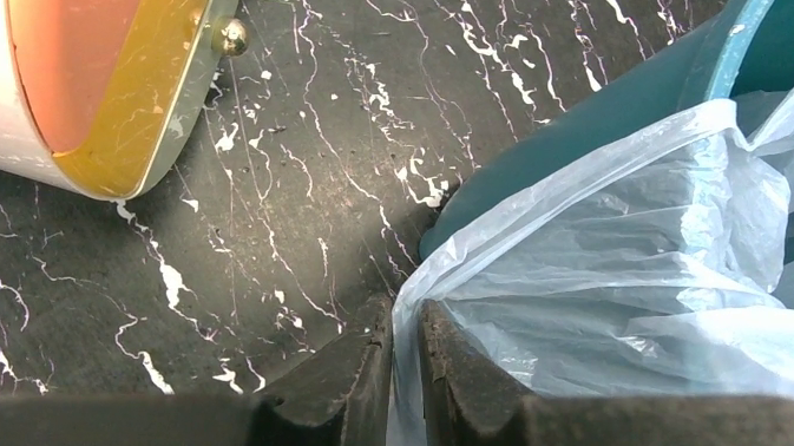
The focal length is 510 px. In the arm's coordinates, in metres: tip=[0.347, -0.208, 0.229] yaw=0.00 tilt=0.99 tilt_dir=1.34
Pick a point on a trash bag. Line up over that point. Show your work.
Trash bag: pixel (607, 281)
Where the gripper would land: (403, 308)
Gap right in the image: about 0.043 m
Gap up in the image: about 0.007 m
Image right, in the arm's axes = (cos(yaw), sin(yaw)) = (cos(0.00), sin(0.00)) = (1.000, 0.000)
Image up, in the arm's axes = (-sin(yaw), cos(yaw)) = (0.000, 1.000)
Move = gap right * image right + gap up * image up = 0.043 * (1.000, 0.000) + 0.007 * (0.000, 1.000) = (0.043, 0.007) m
Target = tip + move = (0.347, -0.208) + (0.043, 0.007) = (0.390, -0.201) m
Length of the move = sqrt(0.043^2 + 0.007^2) = 0.044 m
Lined up before the move (within 0.02 m)? 0.044 >= 0.02, so no
